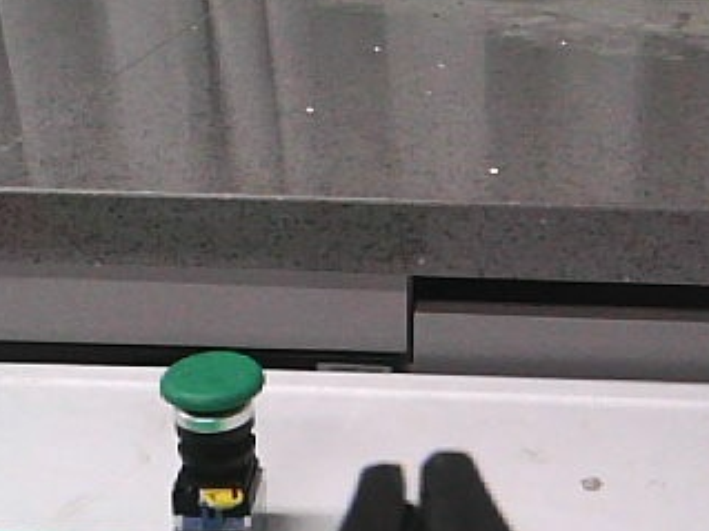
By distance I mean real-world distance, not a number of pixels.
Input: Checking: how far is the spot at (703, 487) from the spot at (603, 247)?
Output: 119 mm
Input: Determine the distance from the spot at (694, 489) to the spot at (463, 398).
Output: 122 mm
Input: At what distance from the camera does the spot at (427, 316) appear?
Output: 561 mm
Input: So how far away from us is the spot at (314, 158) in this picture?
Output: 589 mm
